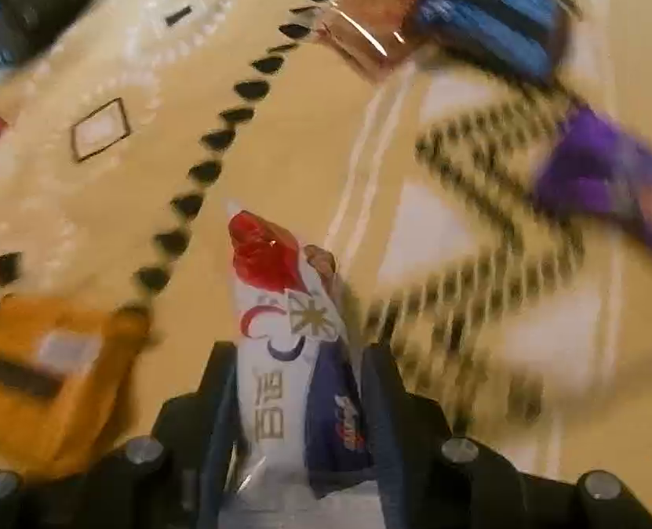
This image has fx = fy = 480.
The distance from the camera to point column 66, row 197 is 0.225 meters.
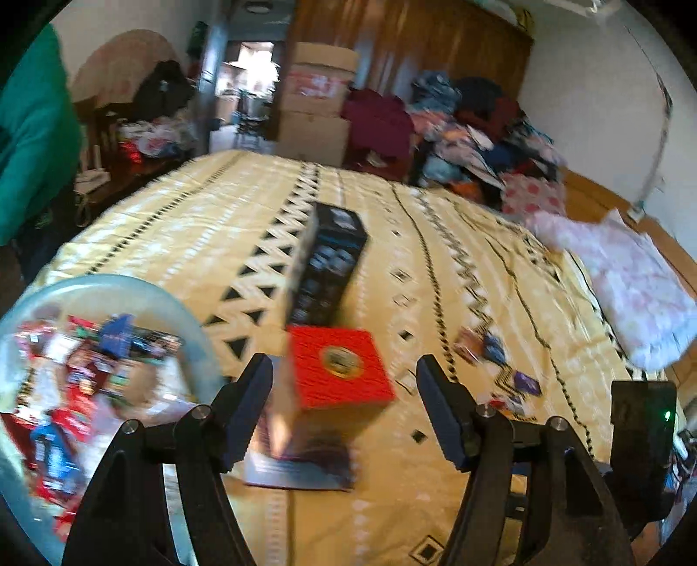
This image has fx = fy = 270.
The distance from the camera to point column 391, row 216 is 0.884 meters.
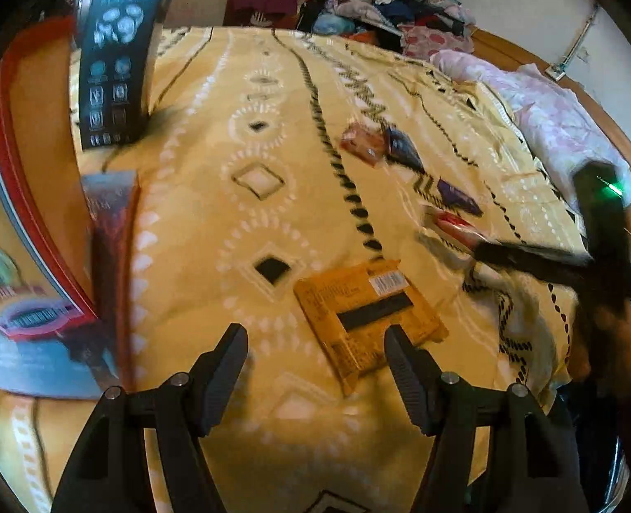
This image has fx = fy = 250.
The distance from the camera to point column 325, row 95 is 0.395 meters.
